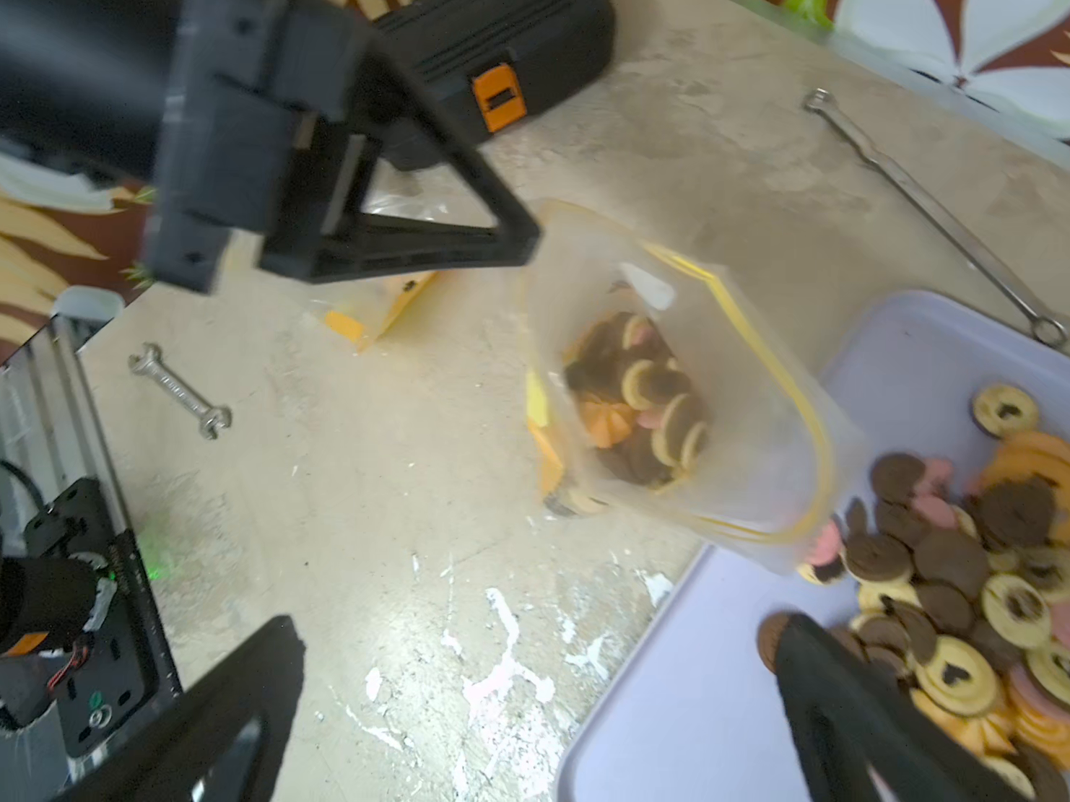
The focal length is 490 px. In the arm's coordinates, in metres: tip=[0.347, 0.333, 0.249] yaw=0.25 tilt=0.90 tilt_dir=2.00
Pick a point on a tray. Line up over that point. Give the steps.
Tray: pixel (686, 731)
Where the gripper would land: (619, 615)
Offset right in the image ≈ 0.035 m
Offset up in the image ≈ -0.054 m
Image right, in the arm's axes = (cos(yaw), sin(yaw)) = (cos(0.25), sin(0.25)) = (0.969, 0.247)
Image up, in the arm's axes = (-sin(yaw), cos(yaw)) = (-0.247, 0.969)
Move = offset right × image right + offset up × image up = 0.035 × (0.969, 0.247) + (-0.054) × (-0.247, 0.969) = (0.047, -0.044) m
Target = tip + move = (0.347, 0.333) + (0.047, -0.044) = (0.394, 0.289) m
Length of the move = √(0.047² + (-0.044)²) = 0.064 m
Lined up before moving (within 0.02 m)? 0.064 ≥ 0.02, so no
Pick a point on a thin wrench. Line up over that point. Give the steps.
Thin wrench: pixel (1047, 330)
Where the gripper would land: (619, 615)
Offset right in the image ≈ 0.268 m
Offset up in the image ≈ 0.150 m
Image right, in the arm's axes = (cos(yaw), sin(yaw)) = (cos(0.25), sin(0.25)) = (0.969, 0.247)
Image up, in the arm's axes = (-sin(yaw), cos(yaw)) = (-0.247, 0.969)
Move = offset right × image right + offset up × image up = 0.268 × (0.969, 0.247) + 0.150 × (-0.247, 0.969) = (0.223, 0.212) m
Target = tip + move = (0.347, 0.333) + (0.223, 0.212) = (0.570, 0.545) m
Length of the move = √(0.223² + 0.212²) = 0.308 m
Lined up before moving (within 0.02 m)? 0.308 ≥ 0.02, so no
